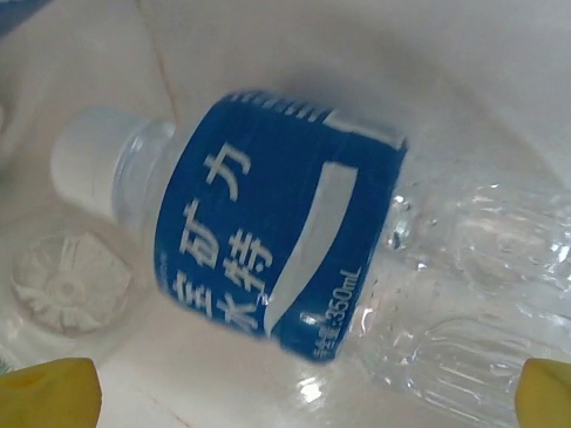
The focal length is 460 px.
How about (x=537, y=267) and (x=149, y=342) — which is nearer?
(x=537, y=267)

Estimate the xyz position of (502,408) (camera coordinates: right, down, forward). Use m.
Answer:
(0.080, 0.072, 0.166)

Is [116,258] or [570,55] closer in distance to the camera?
[570,55]

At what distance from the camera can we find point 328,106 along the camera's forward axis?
14.1cm

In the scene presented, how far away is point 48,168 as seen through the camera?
18.6 cm

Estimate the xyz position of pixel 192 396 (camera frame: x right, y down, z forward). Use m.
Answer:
(-0.043, 0.086, 0.216)

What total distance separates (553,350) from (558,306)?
0.017 m

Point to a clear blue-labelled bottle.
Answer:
(281, 243)

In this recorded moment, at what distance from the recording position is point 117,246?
0.630ft

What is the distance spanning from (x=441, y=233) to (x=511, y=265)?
0.024 metres

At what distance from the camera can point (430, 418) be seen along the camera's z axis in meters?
0.178

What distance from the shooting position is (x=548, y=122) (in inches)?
4.88

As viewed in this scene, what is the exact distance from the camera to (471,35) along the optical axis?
0.121 meters

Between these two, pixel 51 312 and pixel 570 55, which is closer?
pixel 570 55

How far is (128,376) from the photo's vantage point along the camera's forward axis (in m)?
0.224

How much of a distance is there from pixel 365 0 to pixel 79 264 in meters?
0.135

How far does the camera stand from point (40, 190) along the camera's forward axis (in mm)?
192

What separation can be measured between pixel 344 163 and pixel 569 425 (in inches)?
2.36
